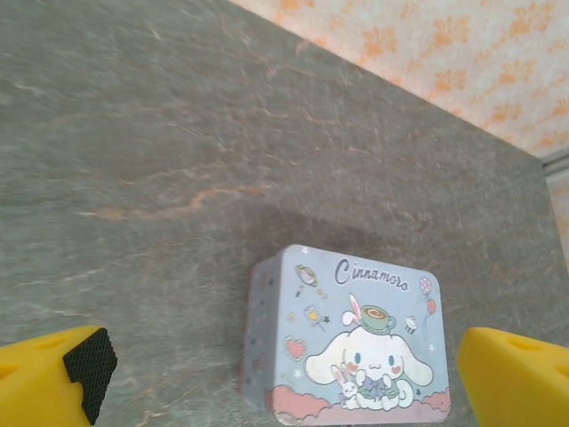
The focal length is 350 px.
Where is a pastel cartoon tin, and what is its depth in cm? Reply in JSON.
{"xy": [344, 337], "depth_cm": 27.6}
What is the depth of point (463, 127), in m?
0.601
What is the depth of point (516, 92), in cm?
57.1
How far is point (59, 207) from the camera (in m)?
0.281
